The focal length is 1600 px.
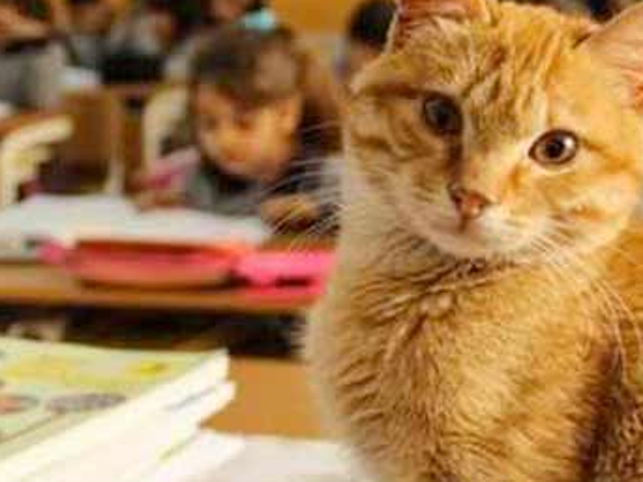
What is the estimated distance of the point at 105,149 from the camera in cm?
535

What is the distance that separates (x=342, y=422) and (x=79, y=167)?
4.42 m

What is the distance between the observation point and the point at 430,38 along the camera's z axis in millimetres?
907

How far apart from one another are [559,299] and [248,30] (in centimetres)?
256

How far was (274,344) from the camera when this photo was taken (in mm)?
2396

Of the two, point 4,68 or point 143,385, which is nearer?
point 143,385

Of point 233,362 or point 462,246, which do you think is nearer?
point 462,246

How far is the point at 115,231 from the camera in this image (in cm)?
240

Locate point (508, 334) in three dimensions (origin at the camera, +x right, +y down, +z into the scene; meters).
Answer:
(0.10, 0.05, 0.87)

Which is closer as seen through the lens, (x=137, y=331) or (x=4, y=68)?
(x=137, y=331)

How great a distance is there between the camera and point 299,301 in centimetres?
224

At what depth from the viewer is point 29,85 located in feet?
18.7

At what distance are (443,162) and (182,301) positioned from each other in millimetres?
1413

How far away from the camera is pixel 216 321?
2457mm

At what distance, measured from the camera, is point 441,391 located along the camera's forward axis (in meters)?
0.87

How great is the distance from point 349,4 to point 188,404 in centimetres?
646

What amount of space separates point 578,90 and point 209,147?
2378mm

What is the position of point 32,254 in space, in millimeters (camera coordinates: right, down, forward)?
(-453, 20, 2486)

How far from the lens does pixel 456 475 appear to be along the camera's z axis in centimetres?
84

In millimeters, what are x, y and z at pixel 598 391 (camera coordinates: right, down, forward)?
(142, 77, 837)

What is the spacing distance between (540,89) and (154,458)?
1.55ft

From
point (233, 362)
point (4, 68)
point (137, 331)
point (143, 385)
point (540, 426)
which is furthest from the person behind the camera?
point (4, 68)

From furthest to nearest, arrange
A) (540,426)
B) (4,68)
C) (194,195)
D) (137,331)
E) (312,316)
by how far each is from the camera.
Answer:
1. (4,68)
2. (194,195)
3. (137,331)
4. (312,316)
5. (540,426)
